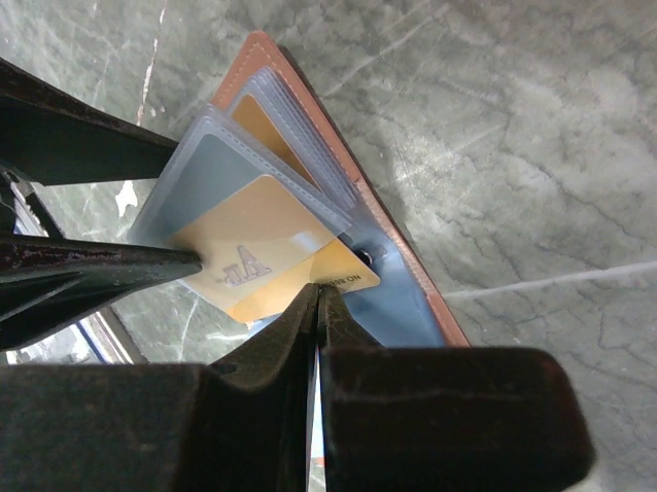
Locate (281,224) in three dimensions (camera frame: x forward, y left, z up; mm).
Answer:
(132, 15, 7)

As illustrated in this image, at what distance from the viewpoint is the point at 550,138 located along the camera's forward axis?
0.308 ft

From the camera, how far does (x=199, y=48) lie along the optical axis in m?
0.159

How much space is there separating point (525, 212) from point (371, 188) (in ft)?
0.155

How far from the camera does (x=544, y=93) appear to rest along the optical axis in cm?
9.1

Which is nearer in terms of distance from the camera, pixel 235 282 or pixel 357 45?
pixel 357 45

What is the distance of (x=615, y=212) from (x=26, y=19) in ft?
1.053

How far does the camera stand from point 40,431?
1.23 inches

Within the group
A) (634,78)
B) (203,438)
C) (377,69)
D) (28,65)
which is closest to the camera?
(203,438)

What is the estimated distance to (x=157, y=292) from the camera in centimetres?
26.2

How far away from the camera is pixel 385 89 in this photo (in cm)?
11.6

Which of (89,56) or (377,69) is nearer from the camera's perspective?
(377,69)

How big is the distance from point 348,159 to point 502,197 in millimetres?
49

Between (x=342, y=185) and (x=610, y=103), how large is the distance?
73 millimetres

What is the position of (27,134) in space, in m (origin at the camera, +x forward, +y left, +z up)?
(0.142, 0.106, 0.039)

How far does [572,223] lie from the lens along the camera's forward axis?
0.097 m

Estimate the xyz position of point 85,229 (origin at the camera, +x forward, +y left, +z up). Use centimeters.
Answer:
(30.4, 18.2, 1.3)

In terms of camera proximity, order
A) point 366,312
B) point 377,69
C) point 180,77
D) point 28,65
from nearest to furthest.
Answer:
point 377,69 → point 366,312 → point 180,77 → point 28,65

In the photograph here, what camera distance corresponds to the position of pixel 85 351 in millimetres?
404

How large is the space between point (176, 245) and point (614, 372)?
150 mm

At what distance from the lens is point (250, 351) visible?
0.281 ft

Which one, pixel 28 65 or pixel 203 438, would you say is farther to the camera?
pixel 28 65

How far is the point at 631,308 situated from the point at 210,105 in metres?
0.121
